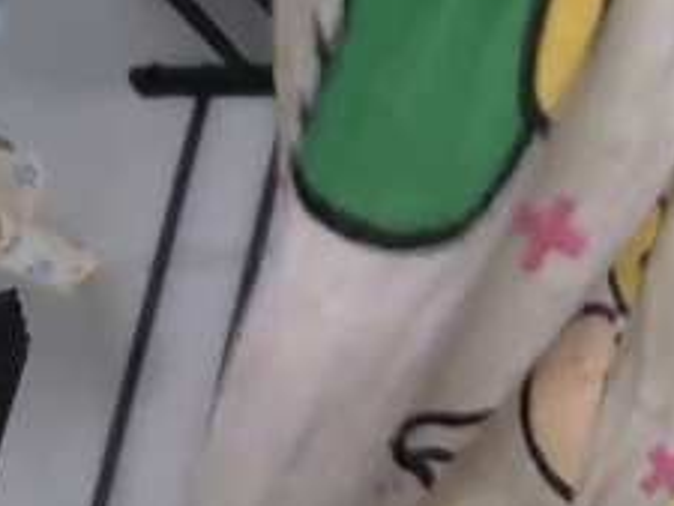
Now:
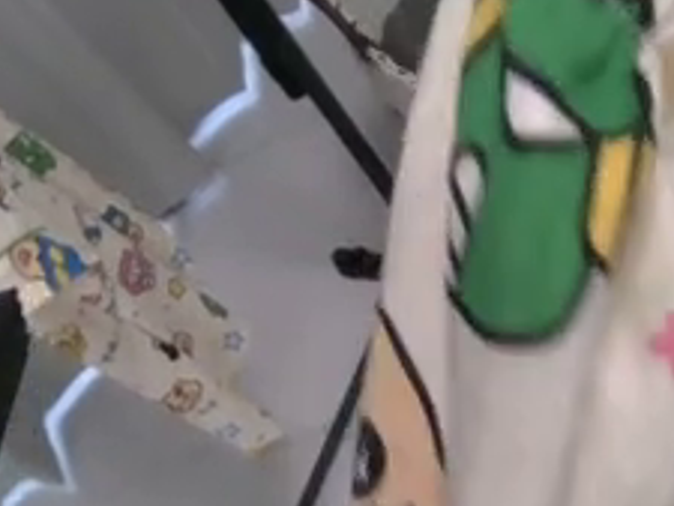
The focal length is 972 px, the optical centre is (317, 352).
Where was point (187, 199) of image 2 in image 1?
out of view
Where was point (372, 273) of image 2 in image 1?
[172, 90]
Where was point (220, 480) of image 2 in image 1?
[48, 330]
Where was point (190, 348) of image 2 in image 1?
out of view
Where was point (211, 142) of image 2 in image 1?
out of view
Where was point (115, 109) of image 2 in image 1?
out of view
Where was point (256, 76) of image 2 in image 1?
out of view
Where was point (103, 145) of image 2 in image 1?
out of view
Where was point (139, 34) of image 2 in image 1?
out of view
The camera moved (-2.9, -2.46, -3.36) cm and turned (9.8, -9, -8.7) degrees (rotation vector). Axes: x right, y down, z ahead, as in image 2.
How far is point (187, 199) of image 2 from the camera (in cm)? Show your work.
In image 1: out of view, so can't triangulate
Depth by eye ≈ 176.7 cm
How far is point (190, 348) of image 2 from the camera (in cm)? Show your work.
In image 1: out of view, so can't triangulate
Depth by eye ≈ 88.3 cm
